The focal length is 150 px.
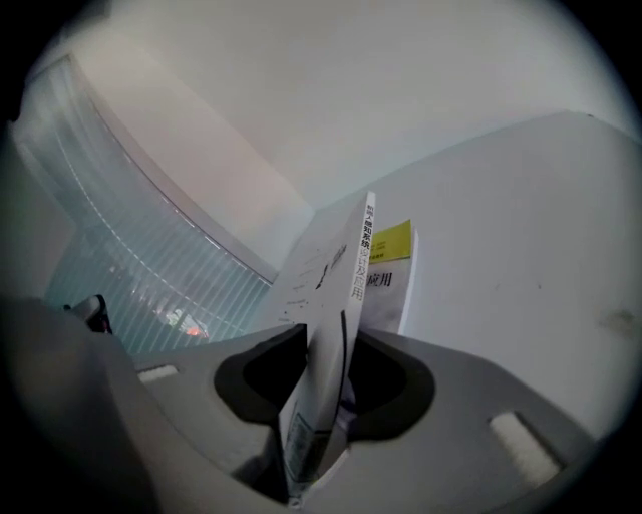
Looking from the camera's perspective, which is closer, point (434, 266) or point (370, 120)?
point (434, 266)

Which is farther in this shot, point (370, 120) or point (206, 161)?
point (206, 161)

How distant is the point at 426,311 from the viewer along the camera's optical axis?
0.353 ft

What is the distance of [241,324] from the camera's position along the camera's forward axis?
0.38 m

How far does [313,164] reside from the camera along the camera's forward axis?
0.39 meters

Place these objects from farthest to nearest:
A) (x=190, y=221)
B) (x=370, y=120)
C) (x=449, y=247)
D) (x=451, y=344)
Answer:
(x=190, y=221), (x=370, y=120), (x=449, y=247), (x=451, y=344)

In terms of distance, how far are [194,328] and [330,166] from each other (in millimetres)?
566

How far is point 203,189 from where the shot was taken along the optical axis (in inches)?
13.25

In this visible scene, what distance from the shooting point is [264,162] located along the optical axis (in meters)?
0.43

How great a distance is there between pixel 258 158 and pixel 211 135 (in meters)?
0.17

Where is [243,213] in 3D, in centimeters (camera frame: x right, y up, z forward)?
(-23.7, 12.4, 41.0)

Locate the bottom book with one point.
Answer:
(389, 245)

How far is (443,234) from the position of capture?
0.442 feet

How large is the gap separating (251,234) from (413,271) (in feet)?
1.40

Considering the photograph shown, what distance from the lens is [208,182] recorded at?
342mm

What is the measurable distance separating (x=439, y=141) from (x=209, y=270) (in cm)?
61.6

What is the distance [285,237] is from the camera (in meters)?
0.48

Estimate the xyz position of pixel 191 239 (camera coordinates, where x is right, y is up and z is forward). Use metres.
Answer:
(-0.350, 0.042, 0.326)
